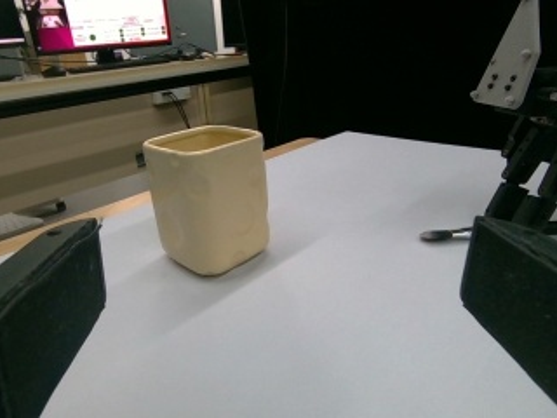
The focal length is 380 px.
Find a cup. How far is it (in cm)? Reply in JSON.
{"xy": [206, 162], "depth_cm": 27.2}
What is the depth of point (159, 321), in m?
0.274
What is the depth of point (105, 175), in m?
1.537
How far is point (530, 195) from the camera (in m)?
0.307
